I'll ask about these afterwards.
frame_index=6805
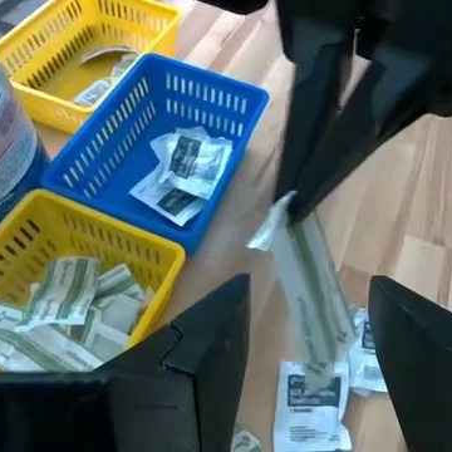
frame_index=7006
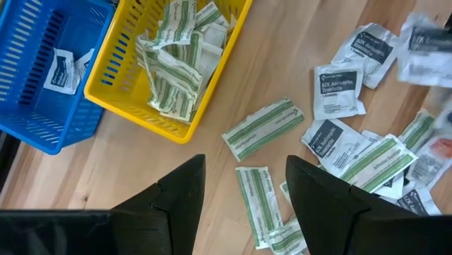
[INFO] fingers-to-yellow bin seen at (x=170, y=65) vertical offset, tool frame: 39 millimeters up
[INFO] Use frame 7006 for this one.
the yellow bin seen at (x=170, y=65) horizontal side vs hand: Left
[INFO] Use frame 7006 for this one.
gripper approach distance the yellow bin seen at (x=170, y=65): 123 millimeters
